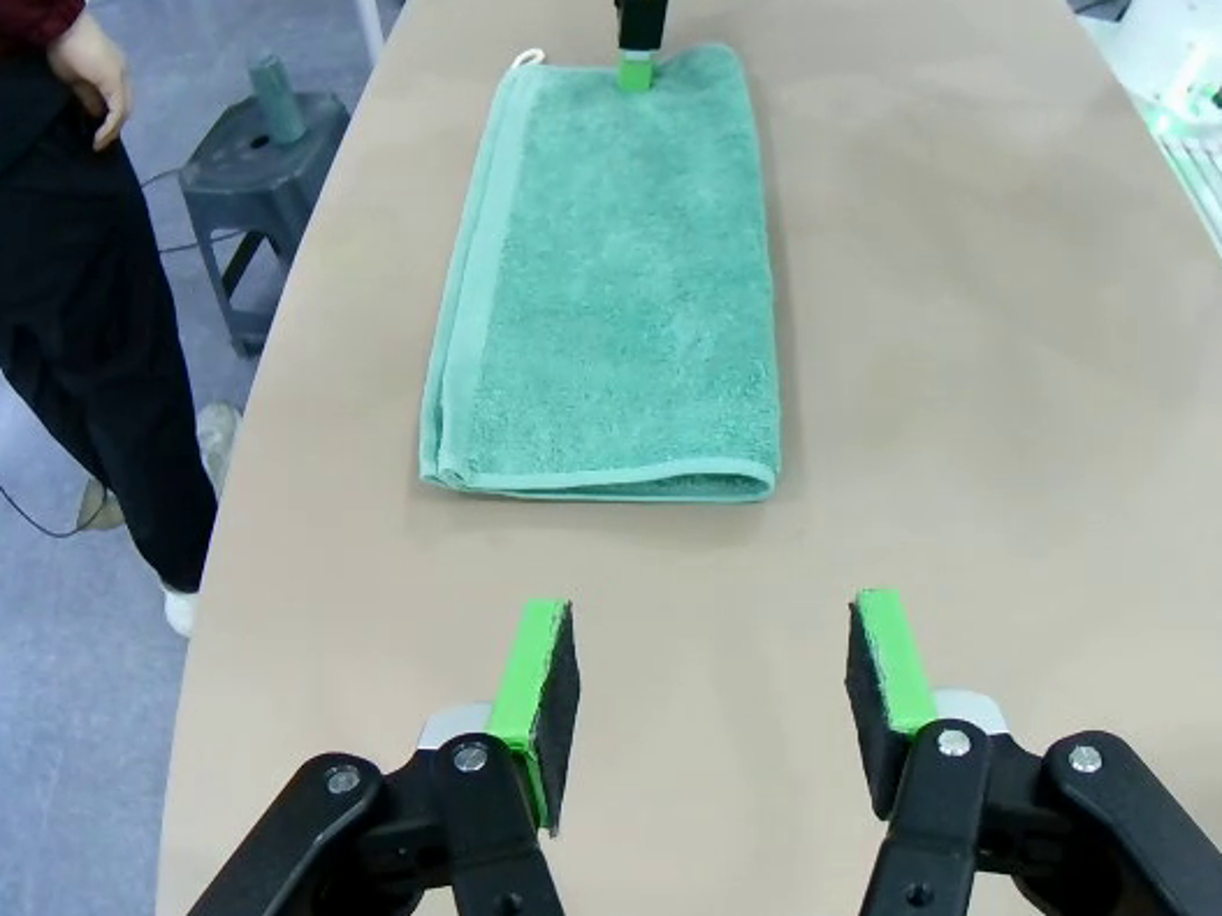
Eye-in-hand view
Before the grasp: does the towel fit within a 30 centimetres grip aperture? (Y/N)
Y.

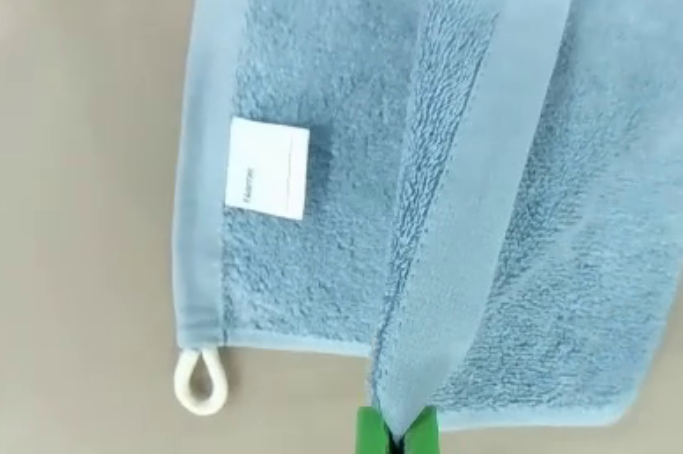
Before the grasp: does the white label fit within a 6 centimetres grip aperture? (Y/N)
Y.

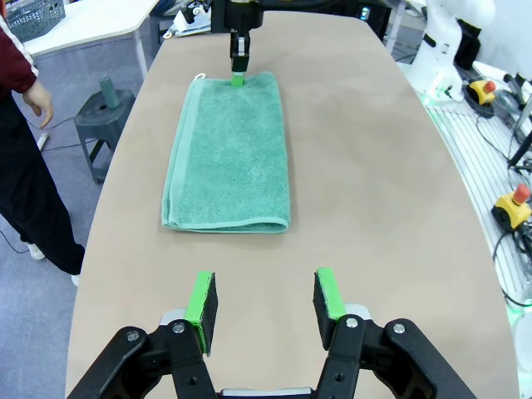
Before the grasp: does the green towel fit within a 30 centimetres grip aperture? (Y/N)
Y.

